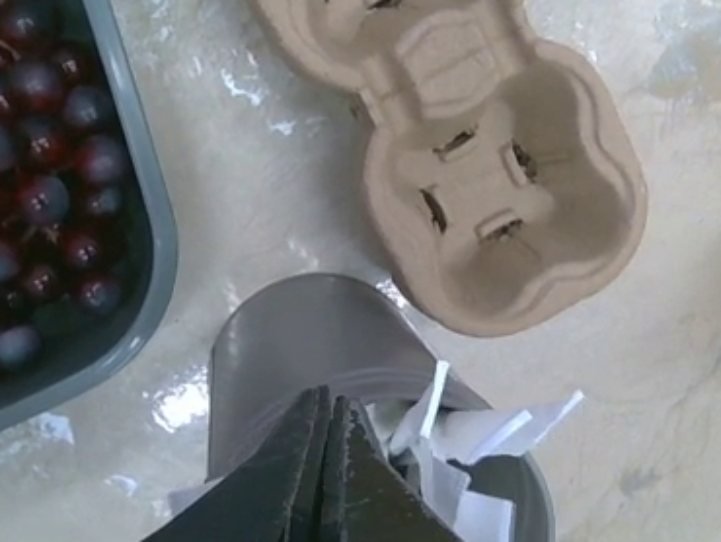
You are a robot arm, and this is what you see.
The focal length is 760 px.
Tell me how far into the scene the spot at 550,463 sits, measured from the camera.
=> Close to 40.7 centimetres.
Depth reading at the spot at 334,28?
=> 30.9 centimetres or so.
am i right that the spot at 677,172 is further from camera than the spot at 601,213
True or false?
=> true
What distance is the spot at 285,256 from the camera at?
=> Somewhere near 35.8 centimetres.
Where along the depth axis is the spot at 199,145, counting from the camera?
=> Depth: 34.1 centimetres.
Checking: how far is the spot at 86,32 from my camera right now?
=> 30.1 centimetres, roughly.
